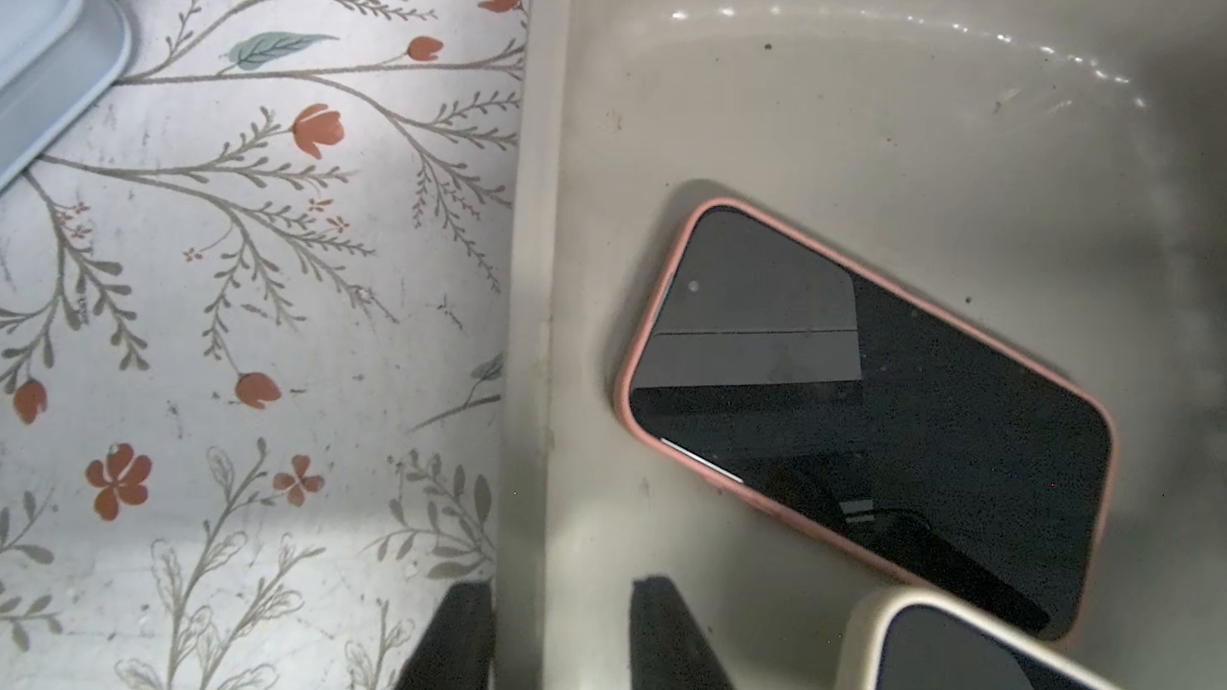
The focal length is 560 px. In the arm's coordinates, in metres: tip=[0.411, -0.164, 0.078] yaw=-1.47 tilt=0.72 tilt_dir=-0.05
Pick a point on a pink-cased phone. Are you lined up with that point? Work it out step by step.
Pink-cased phone: at (728, 484)
Spot straight below the gripper: (554, 607)
Error right in the picture ≈ 0.055 m
Error up in the picture ≈ 0.015 m
Picture right, in the arm's axes = (cos(yaw), sin(yaw)) = (cos(-1.47), sin(-1.47)) = (0.101, -0.995)
Picture up, in the arm's axes = (-sin(yaw), cos(yaw)) = (0.995, 0.101)
Move = error right · picture right + error up · picture up = 0.055 · (0.101, -0.995) + 0.015 · (0.995, 0.101) = (0.020, -0.053) m
Goal = tip + move = (0.411, -0.164) + (0.020, -0.053) = (0.431, -0.217) m
Length of the move = √(0.020² + (-0.053)²) = 0.057 m
Lined up (within 0.02 m)? 0.057 ≥ 0.02, so no
